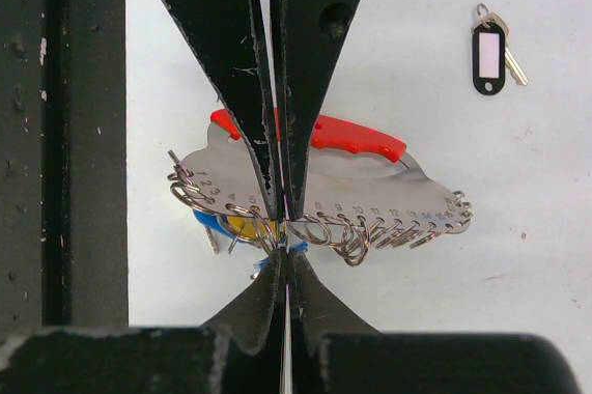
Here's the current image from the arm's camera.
What's the biggest dimension of the black tag? Answer: 1.9 inches.
distance camera the black tag Answer: 10.4 inches.
